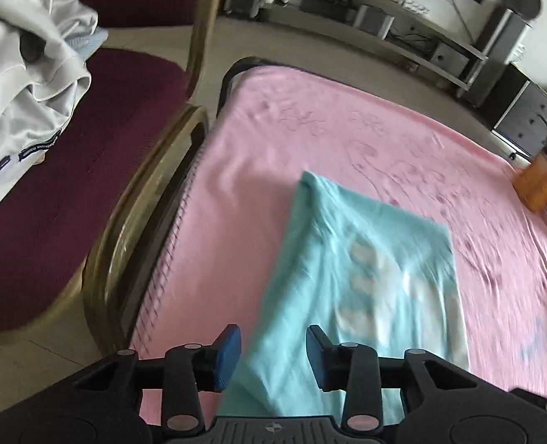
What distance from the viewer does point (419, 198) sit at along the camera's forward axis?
14.42 inches

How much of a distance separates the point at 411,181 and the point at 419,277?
0.160m

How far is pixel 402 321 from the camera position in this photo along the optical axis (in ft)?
0.782

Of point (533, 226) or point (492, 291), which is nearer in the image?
point (492, 291)

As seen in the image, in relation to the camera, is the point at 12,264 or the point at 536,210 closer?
the point at 12,264

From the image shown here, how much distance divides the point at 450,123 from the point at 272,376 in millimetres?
2017

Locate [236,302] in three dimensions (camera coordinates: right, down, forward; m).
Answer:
(-0.027, 0.059, 0.220)

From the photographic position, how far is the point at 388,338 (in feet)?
0.725

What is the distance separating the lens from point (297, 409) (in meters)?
0.173

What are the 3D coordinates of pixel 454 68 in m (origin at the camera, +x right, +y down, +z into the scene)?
(1.377, -1.233, 1.863)

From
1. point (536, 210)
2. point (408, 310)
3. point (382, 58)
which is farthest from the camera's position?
point (382, 58)

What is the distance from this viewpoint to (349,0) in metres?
1.759

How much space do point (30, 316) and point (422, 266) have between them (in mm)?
346

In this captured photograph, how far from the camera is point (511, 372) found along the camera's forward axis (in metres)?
0.232

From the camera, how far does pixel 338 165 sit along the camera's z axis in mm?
359

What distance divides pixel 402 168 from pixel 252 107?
0.722 feet

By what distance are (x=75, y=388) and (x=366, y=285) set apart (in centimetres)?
22.5

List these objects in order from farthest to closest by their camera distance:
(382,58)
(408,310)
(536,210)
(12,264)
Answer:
(382,58), (536,210), (408,310), (12,264)

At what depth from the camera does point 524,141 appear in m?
1.826

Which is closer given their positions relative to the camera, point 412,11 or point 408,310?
point 408,310

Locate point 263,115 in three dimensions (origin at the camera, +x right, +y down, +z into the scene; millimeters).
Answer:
(-13, -140, 387)

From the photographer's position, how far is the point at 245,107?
391mm

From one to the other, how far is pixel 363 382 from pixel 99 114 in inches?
11.45
